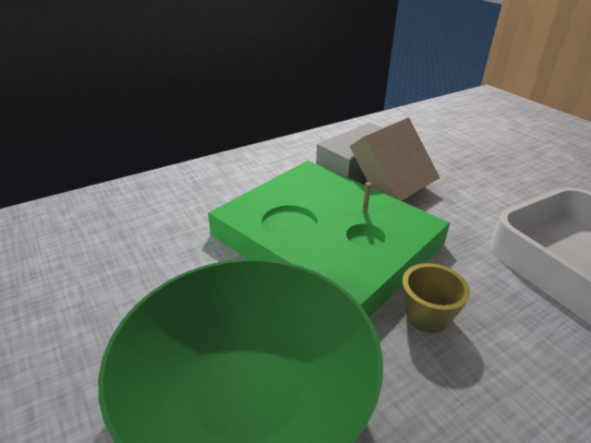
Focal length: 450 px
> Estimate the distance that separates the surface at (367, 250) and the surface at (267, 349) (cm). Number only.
12.5
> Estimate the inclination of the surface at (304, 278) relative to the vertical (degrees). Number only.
22
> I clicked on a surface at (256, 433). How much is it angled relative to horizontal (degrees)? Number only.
0
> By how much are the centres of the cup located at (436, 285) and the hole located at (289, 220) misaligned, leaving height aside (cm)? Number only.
15.0
